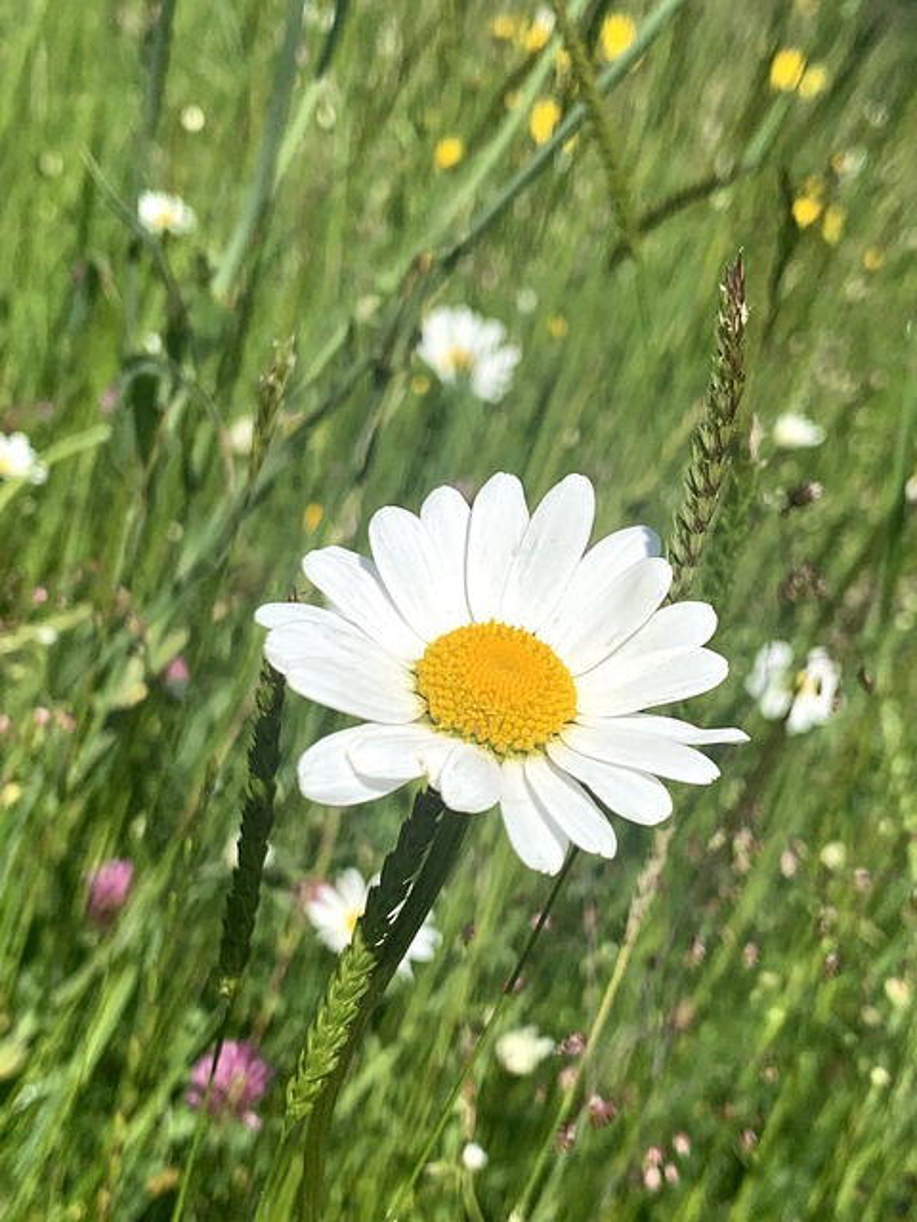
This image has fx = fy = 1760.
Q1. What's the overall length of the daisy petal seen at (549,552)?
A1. about 0.016 metres

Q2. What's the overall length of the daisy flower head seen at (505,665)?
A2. about 0.046 metres

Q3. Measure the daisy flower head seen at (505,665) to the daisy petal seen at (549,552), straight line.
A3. about 0.021 metres

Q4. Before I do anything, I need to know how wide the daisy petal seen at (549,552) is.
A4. about 0.006 metres

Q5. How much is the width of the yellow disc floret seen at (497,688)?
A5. about 0.015 metres

